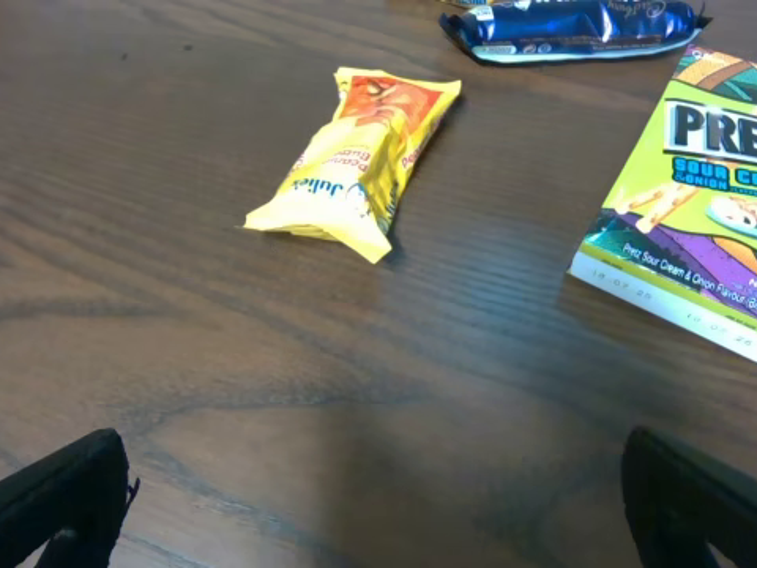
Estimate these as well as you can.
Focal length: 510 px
Position of the yellow packet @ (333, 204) w.r.t. the fingertips, camera axes x right, y down, z forward, in centimetres. -> (-1.3, -6.6, 10.9)
